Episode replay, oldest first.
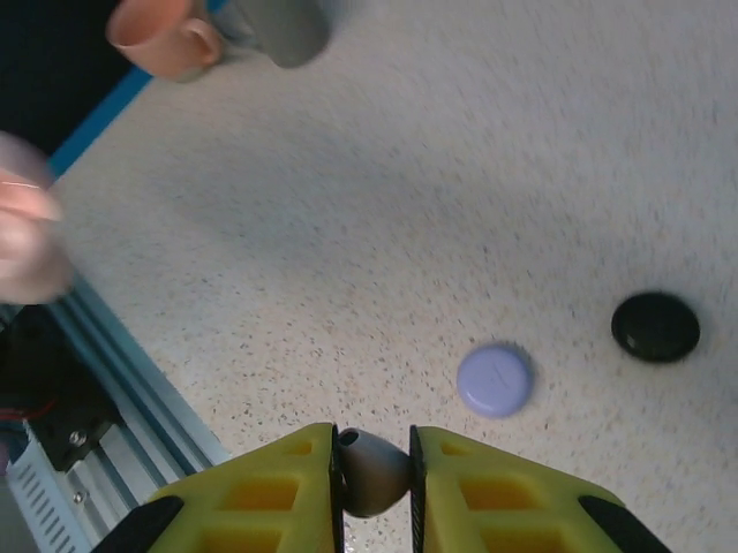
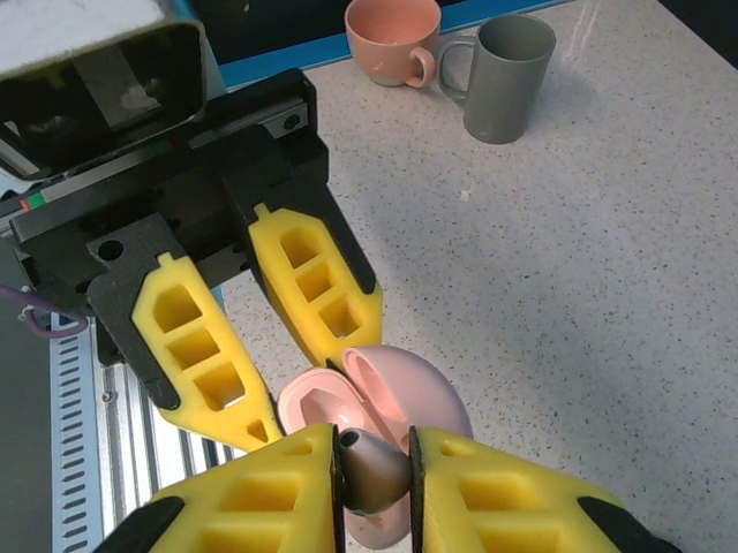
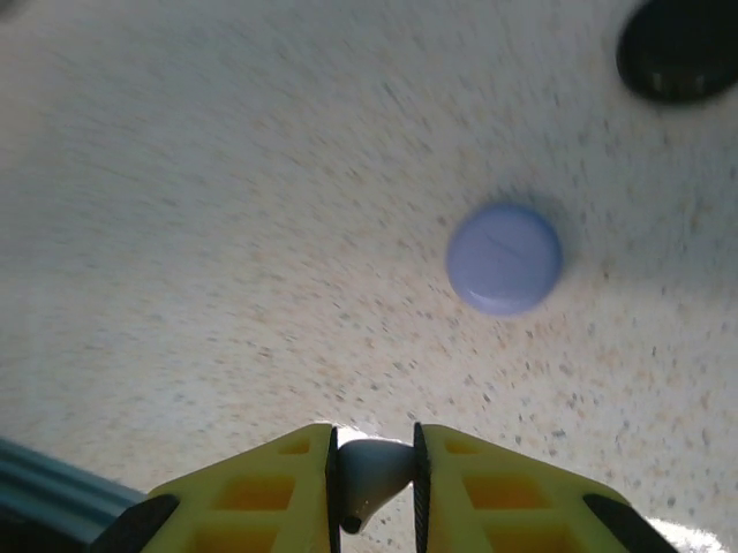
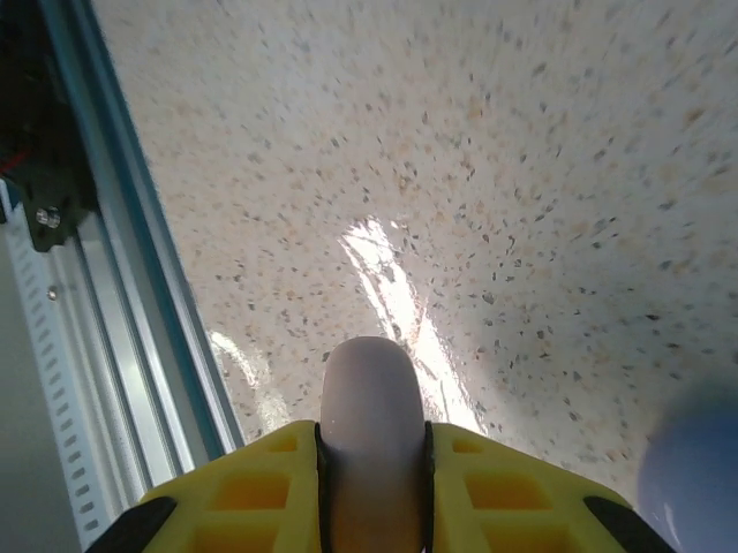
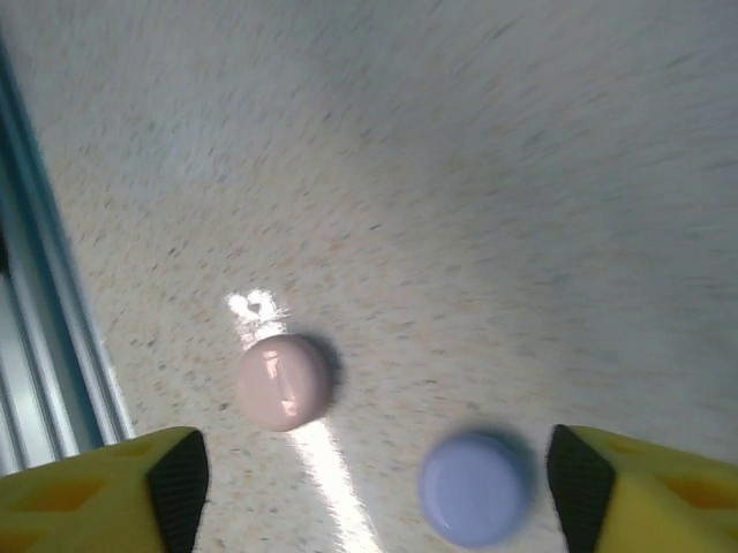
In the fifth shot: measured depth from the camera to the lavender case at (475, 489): 20 cm
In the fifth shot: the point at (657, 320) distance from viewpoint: 20 cm
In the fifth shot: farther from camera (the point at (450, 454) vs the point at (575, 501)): the point at (450, 454)
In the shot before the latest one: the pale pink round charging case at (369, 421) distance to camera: 8 cm
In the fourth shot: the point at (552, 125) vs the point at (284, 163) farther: the point at (284, 163)
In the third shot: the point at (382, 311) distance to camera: 23 cm
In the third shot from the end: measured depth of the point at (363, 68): 24 cm
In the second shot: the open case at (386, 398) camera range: 11 cm
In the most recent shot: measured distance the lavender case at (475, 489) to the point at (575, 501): 13 cm
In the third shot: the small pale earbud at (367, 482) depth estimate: 8 cm
